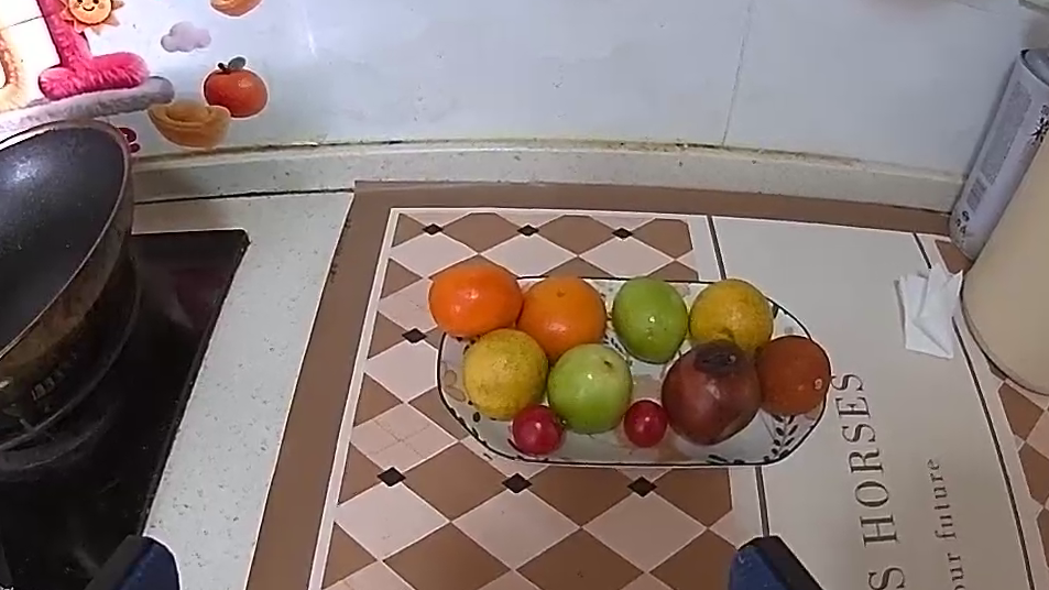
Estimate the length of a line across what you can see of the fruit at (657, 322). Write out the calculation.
True size ≈ 5.5 cm
Edges: (612, 305), (685, 333)
Size in the image = √((685 - 612)² + (333 - 305)²) = 78 px
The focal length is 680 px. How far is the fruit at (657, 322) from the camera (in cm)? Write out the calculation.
Depth = focal length × true size / size in the image = 680 × 5.5 / 78 = 47.9 cm
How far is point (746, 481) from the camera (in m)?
0.420
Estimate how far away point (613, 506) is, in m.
0.421
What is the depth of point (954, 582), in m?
0.349
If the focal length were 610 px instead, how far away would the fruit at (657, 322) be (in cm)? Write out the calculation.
Depth = focal length × true size / size in the image = 610 × 5.5 / 78 = 43.0 cm
